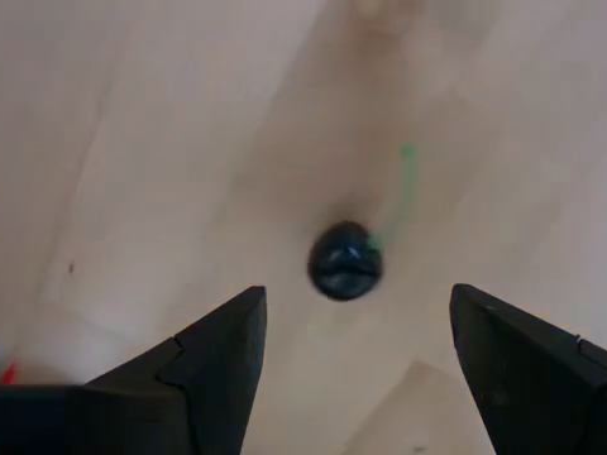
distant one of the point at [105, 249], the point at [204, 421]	The point at [105, 249].
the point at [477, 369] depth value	3 inches.
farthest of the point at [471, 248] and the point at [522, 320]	The point at [471, 248].
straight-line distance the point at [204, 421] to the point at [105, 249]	4 inches.
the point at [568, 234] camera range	5 inches.
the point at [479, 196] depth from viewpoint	5 inches.
